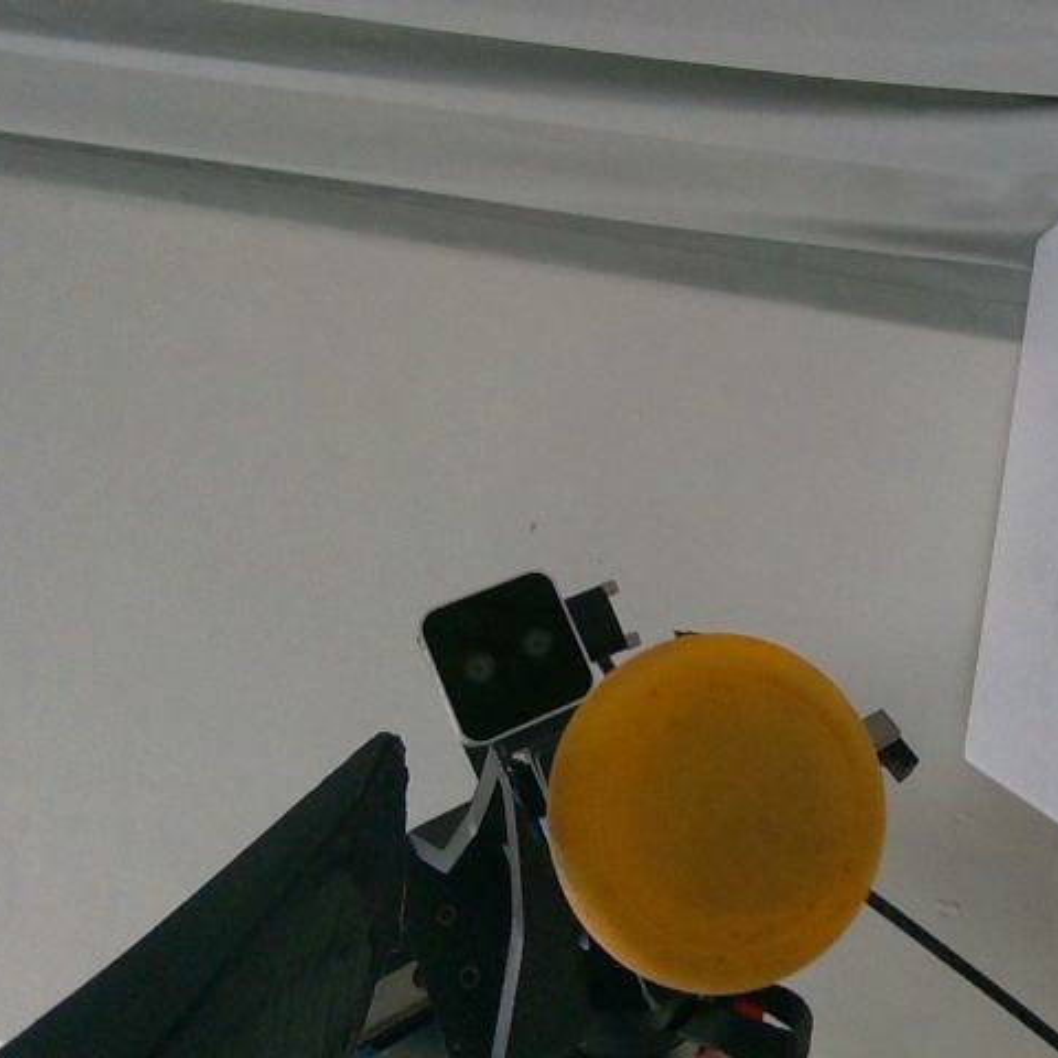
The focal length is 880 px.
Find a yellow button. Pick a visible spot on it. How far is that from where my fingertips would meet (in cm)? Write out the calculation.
Where the fingertips would meet: pixel (727, 736), depth: about 10.0 cm
Yellow button: pixel (717, 816), depth: about 9.3 cm
Ahead = object depth - fingertip depth = 9.3 - 10.0 = -0.7 cm
Right of the fingertips: about -0.2 cm
Down from the fingertips: about 0.7 cm
Total distance = sqrt(ahead^2 + right^2 + down^2) = sqrt((-0.7)^2 + (-0.2)^2 + 0.7^2) = 1.0 cm
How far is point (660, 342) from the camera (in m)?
0.83
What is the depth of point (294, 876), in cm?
7.5
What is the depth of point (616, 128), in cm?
63.1
